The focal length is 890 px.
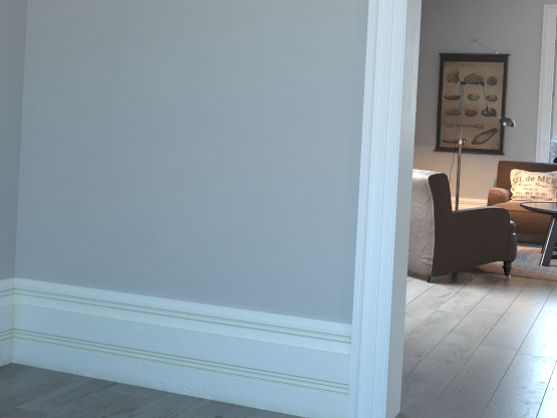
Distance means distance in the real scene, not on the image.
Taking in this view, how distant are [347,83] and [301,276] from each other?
2.42 ft

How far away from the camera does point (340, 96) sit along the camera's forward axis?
10.7 feet

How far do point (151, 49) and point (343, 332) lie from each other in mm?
1340

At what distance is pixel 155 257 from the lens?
359 cm

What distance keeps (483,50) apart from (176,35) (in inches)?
285

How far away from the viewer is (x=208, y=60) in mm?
3445

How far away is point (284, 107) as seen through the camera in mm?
3341

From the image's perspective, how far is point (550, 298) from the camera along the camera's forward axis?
610 cm

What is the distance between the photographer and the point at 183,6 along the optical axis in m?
3.47

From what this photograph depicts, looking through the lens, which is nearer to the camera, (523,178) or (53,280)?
(53,280)

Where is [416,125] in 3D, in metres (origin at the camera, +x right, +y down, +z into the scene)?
(1.62, -0.99, 10.45)

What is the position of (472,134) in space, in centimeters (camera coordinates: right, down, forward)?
(221, -86, 1019)

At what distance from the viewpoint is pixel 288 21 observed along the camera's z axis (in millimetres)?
3313

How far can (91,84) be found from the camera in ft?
12.0

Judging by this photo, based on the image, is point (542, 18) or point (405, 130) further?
point (542, 18)

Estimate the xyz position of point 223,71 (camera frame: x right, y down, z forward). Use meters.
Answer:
(-0.21, -0.53, 3.43)

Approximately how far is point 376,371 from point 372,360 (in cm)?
4

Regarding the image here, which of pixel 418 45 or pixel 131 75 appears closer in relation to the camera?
pixel 418 45

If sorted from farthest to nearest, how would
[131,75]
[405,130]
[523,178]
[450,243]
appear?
1. [523,178]
2. [450,243]
3. [131,75]
4. [405,130]

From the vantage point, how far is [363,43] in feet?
10.5

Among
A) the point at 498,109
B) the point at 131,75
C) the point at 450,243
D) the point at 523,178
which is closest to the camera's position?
the point at 131,75

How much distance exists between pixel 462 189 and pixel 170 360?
7.26 metres

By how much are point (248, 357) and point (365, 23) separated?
132cm
